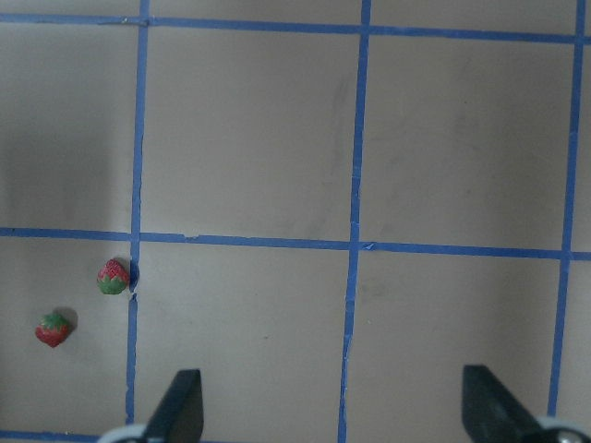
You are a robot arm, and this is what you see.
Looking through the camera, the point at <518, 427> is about 11 centimetres away.
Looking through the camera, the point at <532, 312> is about 48 centimetres away.
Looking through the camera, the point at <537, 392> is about 49 centimetres away.
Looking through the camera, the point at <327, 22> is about 47 centimetres away.
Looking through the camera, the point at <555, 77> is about 47 centimetres away.
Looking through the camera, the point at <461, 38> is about 47 centimetres away.
